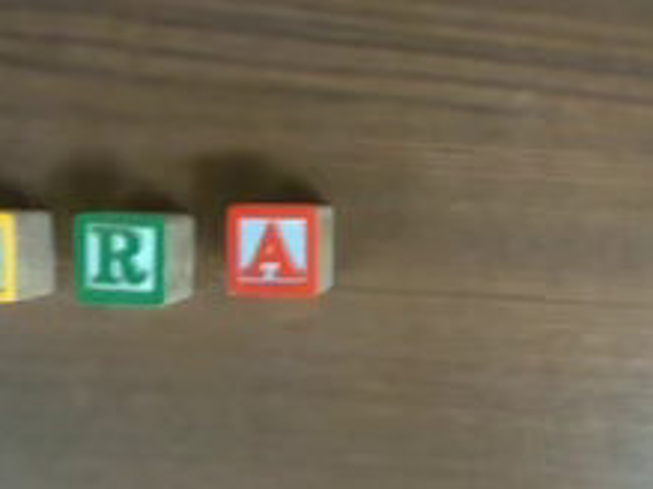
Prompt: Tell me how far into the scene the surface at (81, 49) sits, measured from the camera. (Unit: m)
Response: 0.375

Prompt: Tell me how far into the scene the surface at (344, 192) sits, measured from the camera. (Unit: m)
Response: 0.362

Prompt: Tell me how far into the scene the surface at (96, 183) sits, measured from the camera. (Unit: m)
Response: 0.377

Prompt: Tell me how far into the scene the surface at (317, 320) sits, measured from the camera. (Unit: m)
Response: 0.366

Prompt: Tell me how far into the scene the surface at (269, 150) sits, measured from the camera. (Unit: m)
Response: 0.366

